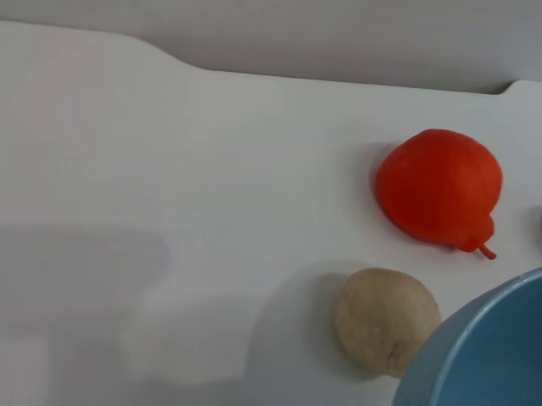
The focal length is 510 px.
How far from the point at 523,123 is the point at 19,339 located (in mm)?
458

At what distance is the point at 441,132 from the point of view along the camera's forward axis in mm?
355

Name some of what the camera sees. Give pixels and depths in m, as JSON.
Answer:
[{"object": "small beige ball", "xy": [385, 320], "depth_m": 0.275}]

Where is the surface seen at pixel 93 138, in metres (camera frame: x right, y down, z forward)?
(-0.100, -0.039, 0.303)

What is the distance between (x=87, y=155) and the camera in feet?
0.972

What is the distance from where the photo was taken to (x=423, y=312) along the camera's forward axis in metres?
0.279

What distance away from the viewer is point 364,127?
0.401m

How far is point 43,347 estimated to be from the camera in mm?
240

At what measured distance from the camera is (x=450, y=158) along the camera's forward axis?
330 millimetres

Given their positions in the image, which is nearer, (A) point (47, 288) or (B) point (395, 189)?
(A) point (47, 288)

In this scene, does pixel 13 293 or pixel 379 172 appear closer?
pixel 13 293

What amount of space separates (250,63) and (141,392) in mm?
269

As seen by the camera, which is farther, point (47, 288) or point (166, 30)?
point (166, 30)

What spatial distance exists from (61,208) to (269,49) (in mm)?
213

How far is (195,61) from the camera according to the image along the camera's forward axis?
40.2 centimetres

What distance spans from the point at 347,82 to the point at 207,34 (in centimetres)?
14.5

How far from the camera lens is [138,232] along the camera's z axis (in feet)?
0.937

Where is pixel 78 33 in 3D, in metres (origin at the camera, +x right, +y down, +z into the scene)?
(-0.121, -0.112, 0.338)
